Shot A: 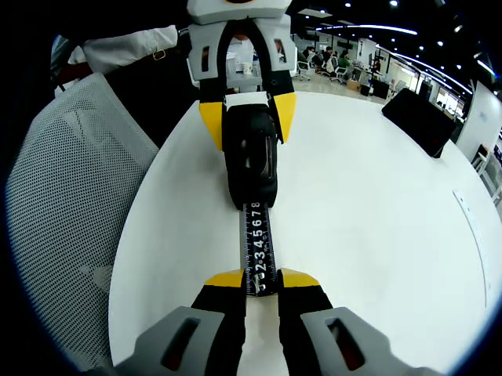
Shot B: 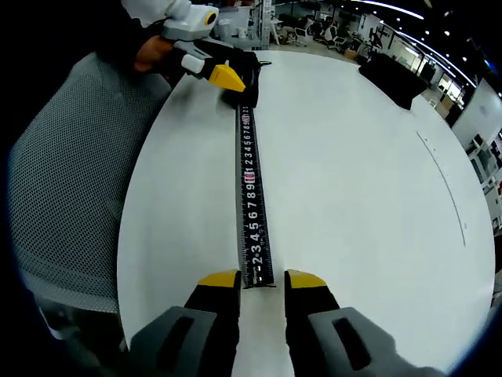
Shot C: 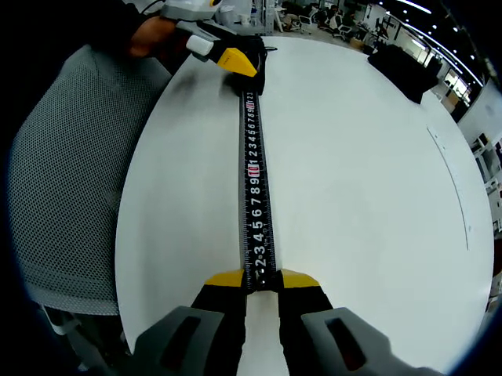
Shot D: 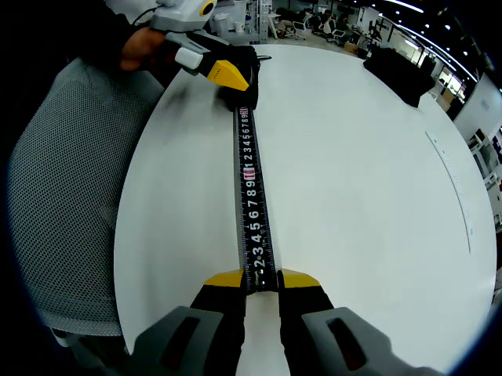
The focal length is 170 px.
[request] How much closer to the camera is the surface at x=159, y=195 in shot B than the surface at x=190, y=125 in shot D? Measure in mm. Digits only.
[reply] 35
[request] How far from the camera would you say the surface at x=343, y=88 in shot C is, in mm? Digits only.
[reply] 231
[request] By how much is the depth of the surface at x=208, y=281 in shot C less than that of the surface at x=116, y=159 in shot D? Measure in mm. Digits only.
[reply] 100
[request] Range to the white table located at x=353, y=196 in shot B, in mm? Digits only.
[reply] 166
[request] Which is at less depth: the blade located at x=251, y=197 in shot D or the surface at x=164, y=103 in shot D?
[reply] blade located at x=251, y=197 in shot D
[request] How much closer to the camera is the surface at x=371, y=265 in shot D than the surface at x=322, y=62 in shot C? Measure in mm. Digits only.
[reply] 161
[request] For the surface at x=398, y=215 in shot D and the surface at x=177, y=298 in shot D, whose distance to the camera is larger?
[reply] surface at x=398, y=215 in shot D
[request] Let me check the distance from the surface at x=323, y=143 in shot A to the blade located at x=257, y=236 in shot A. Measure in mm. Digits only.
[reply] 186
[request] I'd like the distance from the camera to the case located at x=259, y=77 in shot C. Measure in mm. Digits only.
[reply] 184
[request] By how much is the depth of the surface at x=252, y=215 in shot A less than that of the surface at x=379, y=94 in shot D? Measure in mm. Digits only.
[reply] 117
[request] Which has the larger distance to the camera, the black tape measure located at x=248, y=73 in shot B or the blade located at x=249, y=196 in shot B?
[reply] black tape measure
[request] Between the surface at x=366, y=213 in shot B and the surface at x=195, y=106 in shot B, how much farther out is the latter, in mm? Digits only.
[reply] 92
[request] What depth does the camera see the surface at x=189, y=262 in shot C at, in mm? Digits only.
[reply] 126
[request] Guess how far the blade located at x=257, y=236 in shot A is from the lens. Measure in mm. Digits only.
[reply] 132
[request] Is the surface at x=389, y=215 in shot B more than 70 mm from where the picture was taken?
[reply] Yes
